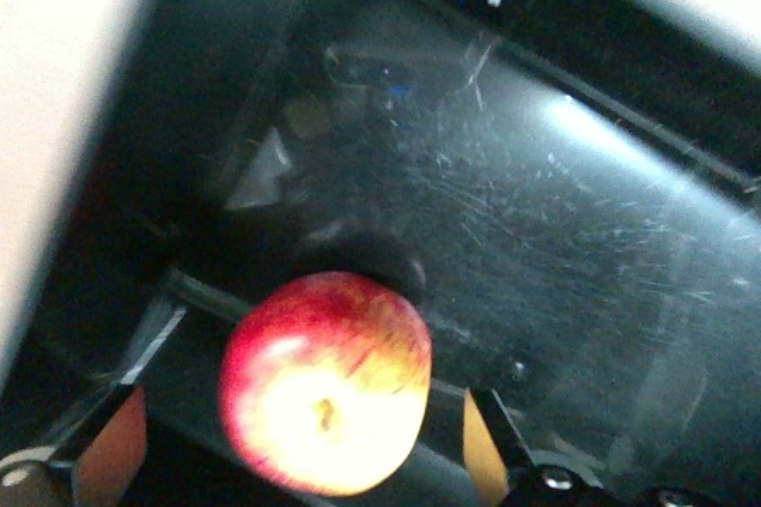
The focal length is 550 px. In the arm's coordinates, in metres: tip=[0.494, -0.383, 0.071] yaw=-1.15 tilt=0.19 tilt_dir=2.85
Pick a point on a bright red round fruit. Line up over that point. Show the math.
Bright red round fruit: at (327, 368)
Going straight down, the gripper lands at: (308, 407)
Error right in the image ≈ 0.006 m
Error up in the image ≈ 0.014 m
Image right, in the arm's axes = (cos(yaw), sin(yaw)) = (cos(-1.15), sin(-1.15)) = (0.408, -0.913)
Image up, in the arm's axes = (-sin(yaw), cos(yaw)) = (0.913, 0.408)
Move = error right × image right + error up × image up = 0.006 × (0.408, -0.913) + 0.014 × (0.913, 0.408) = (0.015, 0.000) m
New position = tip + move = (0.494, -0.383) + (0.015, 0.000) = (0.509, -0.383) m
Distance to move = √(0.015² + 0.000²) = 0.015 m
Lined up to begin with (within 0.02 m)? 0.015 < 0.02, so yes
